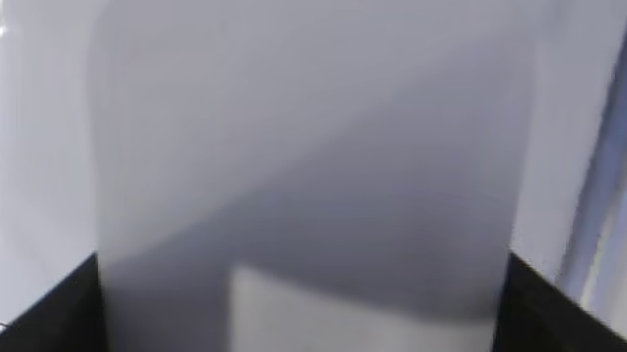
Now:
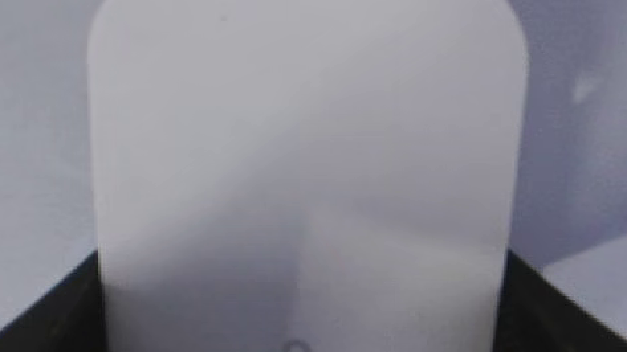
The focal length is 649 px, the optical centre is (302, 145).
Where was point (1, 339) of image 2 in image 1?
on the gripper
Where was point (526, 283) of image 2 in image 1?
on the gripper
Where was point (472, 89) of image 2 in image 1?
out of view
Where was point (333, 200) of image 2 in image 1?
out of view
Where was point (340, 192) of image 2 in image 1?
out of view
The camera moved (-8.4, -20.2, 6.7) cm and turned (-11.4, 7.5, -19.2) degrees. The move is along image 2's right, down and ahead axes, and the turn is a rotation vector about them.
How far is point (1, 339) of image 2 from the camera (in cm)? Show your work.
Same point in image 1: it moves with the camera, so can't triangulate
Depth by eye ≈ 8.5 cm
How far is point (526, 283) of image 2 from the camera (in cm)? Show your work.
Same point in image 1: it moves with the camera, so can't triangulate
Depth by eye ≈ 9.9 cm
